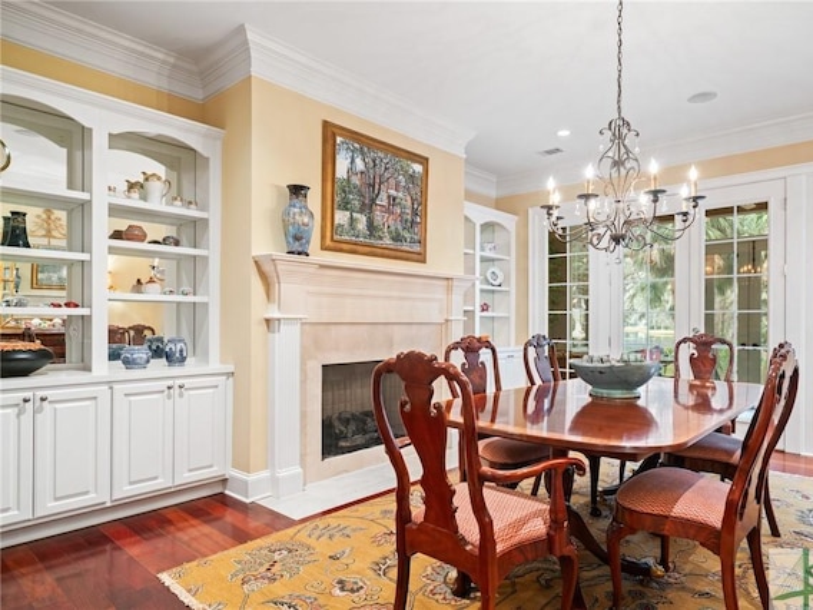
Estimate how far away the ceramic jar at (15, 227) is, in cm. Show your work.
Endpoints: (15, 210), (15, 247)
Physical size ≈ 19.8 cm
Size in pixels = 247 − 210 = 37 px
Focal length ≈ 520 px
Depth = focal length × physical size / size in pixels = 520 × 19.8 / 37 = 278.3 cm
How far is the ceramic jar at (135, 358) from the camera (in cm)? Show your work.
Endpoints: (120, 357), (151, 357)
Physical size ≈ 18.8 cm
Size in pixels = 151 − 120 = 31 px
Depth = focal length × physical size / size in pixels = 520 × 18.8 / 31 = 315.4 cm
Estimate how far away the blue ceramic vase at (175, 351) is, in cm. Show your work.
Endpoints: (176, 336), (176, 366)
Physical size ≈ 18.5 cm
Size in pixels = 366 − 336 = 30 px
Depth = focal length × physical size / size in pixels = 520 × 18.5 / 30 = 320.7 cm
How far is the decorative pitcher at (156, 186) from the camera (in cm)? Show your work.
Endpoints: (155, 172), (155, 203)
Physical size ≈ 19.8 cm
Size in pixels = 203 − 172 = 31 px
Depth = focal length × physical size / size in pixels = 520 × 19.8 / 31 = 332.1 cm
